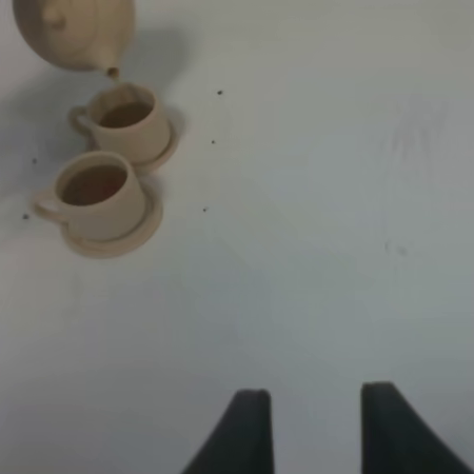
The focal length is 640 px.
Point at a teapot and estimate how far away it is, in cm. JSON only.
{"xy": [73, 32], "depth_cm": 41.7}
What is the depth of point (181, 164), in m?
0.494
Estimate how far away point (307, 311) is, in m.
0.411
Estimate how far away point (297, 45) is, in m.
0.572
